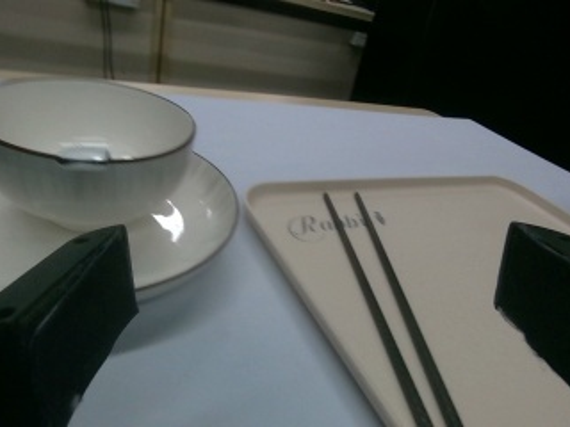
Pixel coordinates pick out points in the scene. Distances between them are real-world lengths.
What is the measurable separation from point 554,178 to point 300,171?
0.429 m

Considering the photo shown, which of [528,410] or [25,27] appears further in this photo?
[25,27]

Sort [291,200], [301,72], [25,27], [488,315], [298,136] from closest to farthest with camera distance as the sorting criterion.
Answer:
[488,315], [291,200], [298,136], [25,27], [301,72]

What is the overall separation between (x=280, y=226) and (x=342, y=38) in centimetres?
169.9

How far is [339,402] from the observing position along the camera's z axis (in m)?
0.187

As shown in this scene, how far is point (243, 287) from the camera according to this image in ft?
0.766

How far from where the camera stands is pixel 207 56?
1587mm

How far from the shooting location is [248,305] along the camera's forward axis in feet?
0.732

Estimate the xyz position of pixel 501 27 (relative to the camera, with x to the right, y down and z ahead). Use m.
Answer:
(0.569, -0.490, 1.023)

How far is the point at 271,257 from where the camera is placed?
0.867 ft

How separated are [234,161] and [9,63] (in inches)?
52.78

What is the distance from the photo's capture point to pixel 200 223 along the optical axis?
0.838 feet

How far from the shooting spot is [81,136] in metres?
0.251

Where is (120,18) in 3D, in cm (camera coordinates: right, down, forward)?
(-58.9, -69.8, 136.0)

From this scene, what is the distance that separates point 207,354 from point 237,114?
0.341 meters

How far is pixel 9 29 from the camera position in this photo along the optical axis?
4.007ft

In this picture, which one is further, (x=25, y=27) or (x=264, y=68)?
(x=264, y=68)

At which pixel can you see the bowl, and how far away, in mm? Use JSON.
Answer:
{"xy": [77, 141], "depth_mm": 250}
